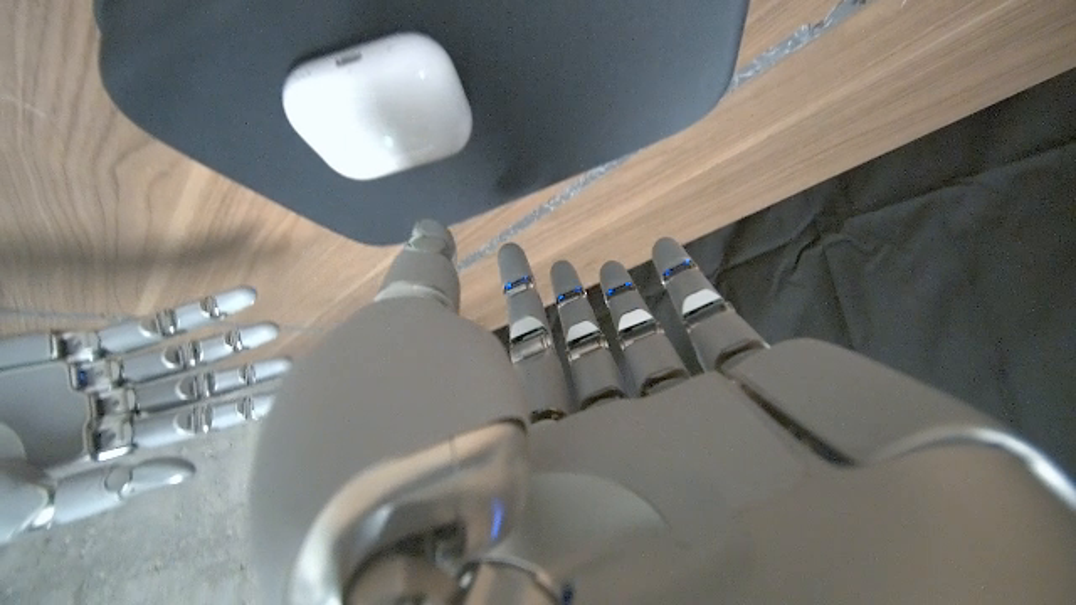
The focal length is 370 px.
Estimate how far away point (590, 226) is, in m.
0.45
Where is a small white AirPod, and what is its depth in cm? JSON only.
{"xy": [375, 99], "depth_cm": 12.6}
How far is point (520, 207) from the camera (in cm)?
37.5
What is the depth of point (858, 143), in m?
0.39
